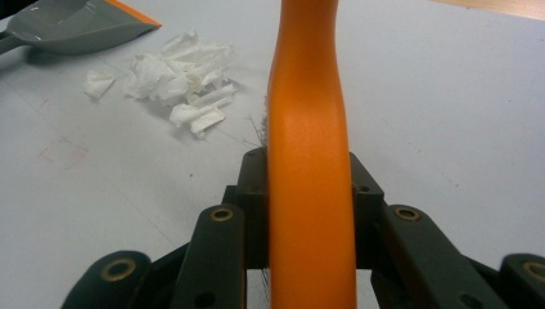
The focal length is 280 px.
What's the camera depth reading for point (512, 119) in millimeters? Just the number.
217
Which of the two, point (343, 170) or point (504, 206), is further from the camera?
point (504, 206)
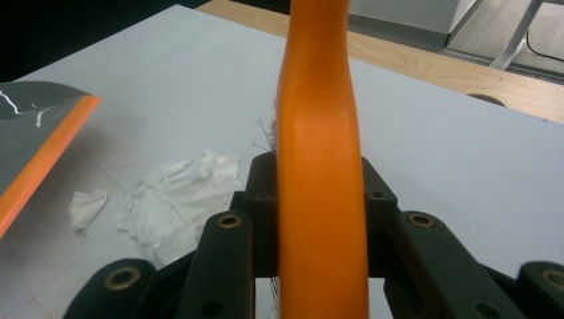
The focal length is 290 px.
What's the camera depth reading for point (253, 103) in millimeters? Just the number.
332
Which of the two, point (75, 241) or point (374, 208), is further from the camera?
point (75, 241)
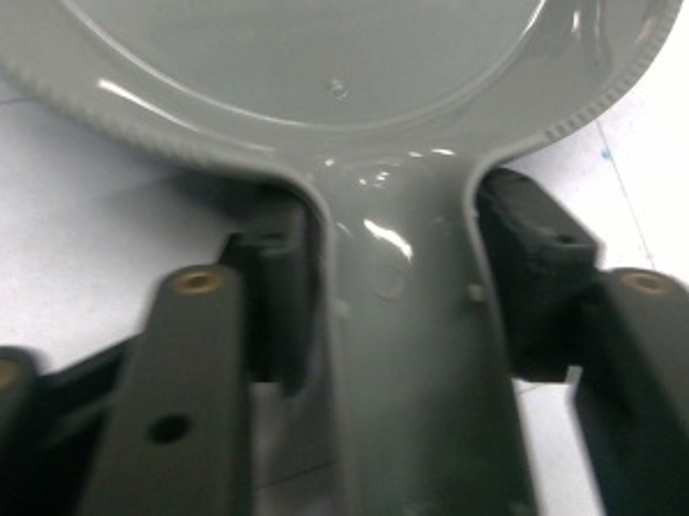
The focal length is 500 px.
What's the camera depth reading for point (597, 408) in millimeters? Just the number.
73
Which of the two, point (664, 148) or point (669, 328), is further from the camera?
point (664, 148)
